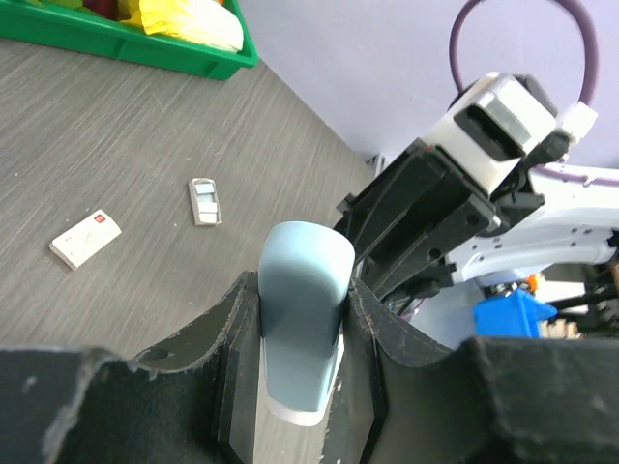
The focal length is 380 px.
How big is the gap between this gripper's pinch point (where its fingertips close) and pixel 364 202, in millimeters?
140

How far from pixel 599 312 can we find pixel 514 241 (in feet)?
10.327

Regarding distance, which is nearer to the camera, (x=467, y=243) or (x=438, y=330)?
(x=467, y=243)

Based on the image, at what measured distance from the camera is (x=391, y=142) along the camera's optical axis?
0.799 metres

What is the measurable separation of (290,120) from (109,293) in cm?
41.8

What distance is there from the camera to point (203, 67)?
1.704ft

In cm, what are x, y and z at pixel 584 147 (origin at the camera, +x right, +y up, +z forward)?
(51.2, 16.2, 70.1)

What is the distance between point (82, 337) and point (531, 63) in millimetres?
728

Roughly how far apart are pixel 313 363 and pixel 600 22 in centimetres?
67.3

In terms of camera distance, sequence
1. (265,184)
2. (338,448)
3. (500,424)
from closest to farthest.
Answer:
(500,424), (338,448), (265,184)

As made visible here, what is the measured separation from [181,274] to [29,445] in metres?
0.410

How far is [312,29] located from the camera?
63.6cm

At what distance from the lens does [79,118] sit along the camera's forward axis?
402 mm

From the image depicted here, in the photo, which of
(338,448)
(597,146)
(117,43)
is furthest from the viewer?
(597,146)

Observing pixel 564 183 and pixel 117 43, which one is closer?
pixel 564 183

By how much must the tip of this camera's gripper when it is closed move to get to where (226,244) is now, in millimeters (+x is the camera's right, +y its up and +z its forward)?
(-101, 6, 326)

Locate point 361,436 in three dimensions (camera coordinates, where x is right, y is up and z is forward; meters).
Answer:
(0.013, -0.050, 0.094)

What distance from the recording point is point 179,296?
1.342 ft

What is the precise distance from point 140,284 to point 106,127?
7.16 inches

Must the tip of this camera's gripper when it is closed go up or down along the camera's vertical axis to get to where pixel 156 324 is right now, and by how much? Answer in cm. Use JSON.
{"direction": "down", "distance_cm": 7.3}

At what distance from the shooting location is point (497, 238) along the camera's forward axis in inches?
19.44

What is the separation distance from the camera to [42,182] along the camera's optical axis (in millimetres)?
355

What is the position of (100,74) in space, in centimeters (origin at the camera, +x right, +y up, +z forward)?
(-24.4, 18.4, 43.5)

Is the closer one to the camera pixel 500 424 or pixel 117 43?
pixel 500 424

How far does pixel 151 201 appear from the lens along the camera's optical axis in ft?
1.395

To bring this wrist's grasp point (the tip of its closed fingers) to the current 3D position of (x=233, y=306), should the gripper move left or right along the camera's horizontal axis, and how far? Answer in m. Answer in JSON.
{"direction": "left", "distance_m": 0.017}

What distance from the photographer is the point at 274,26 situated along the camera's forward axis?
25.30 inches
